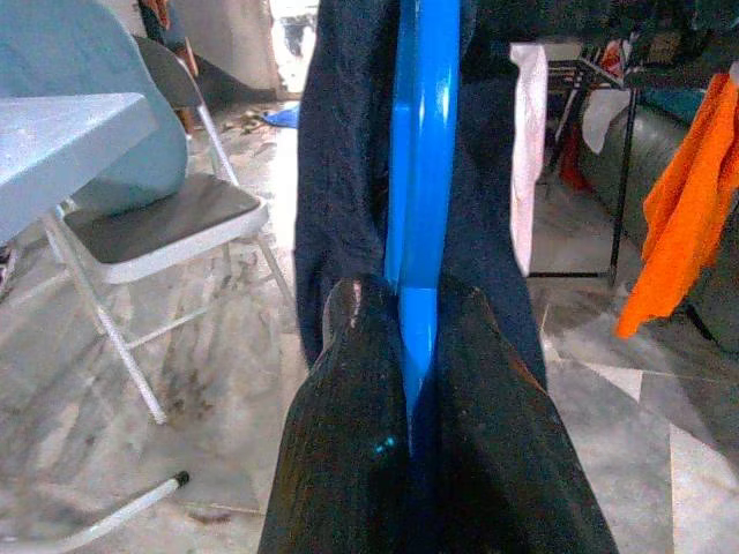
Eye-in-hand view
Do you think the point at (102,312) or the bar at (418,219) is closer to the camera? Tell me briefly.
Pretty sure it's the bar at (418,219).

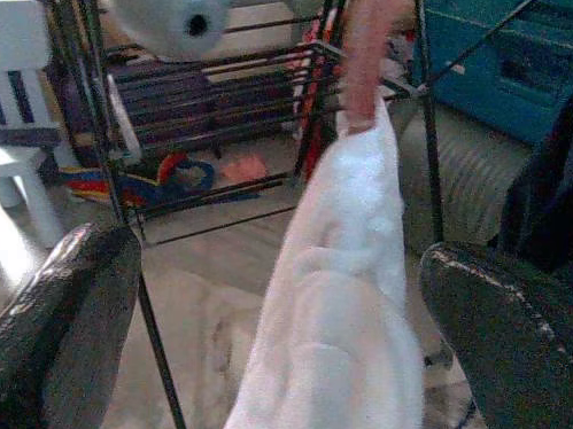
Do you think the point at (171,390) or the point at (425,68) is closer to the camera? Tell me briefly.
Pretty sure it's the point at (171,390).

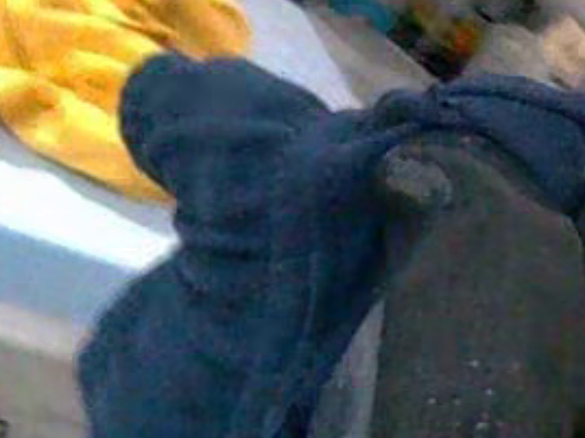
Do you think the navy cloth at (249,310) or the point at (114,51) is closer to the camera? Tell me briefly.
Pretty sure it's the navy cloth at (249,310).

